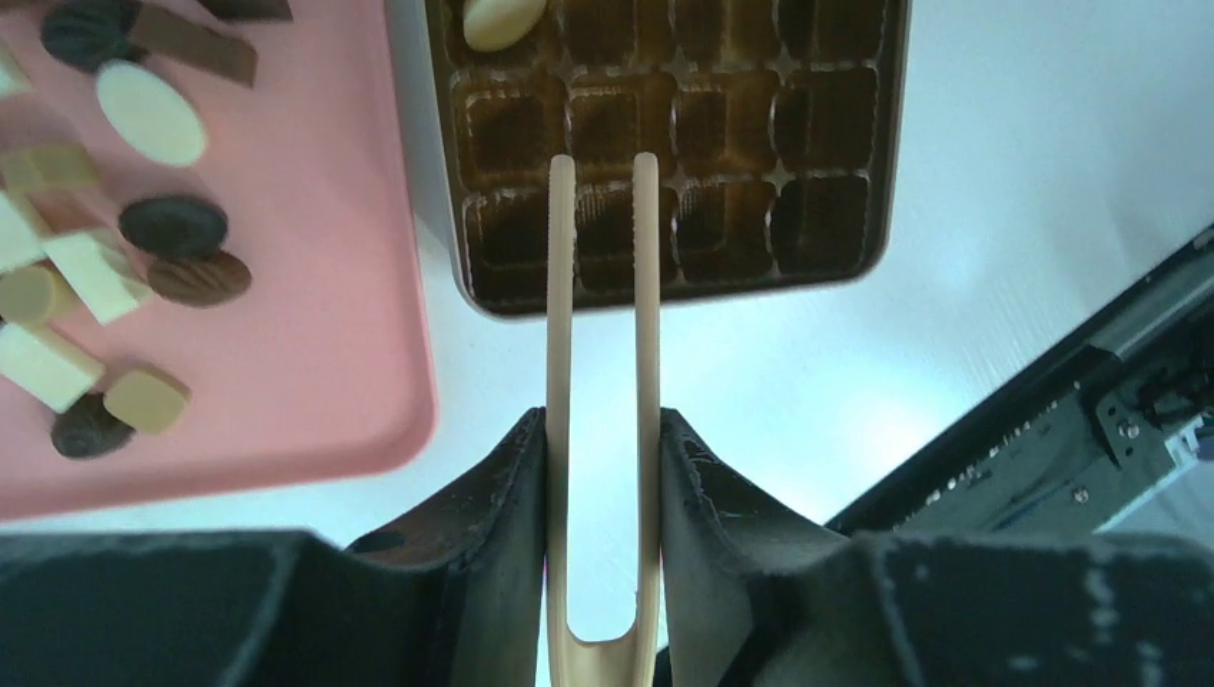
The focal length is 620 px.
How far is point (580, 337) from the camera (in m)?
0.311
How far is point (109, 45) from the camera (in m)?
0.218
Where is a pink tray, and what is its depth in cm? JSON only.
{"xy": [301, 361], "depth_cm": 28.4}
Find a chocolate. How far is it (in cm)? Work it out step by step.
Location: (175, 225)
Edges: (173, 196), (173, 259)
Apparent size = 259 − 196 = 63 px
Real size ≈ 2.5 cm
Depth = focal length × real size ÷ apparent size = 620 × 2.5 ÷ 63 = 24.6 cm
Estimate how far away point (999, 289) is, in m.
0.355
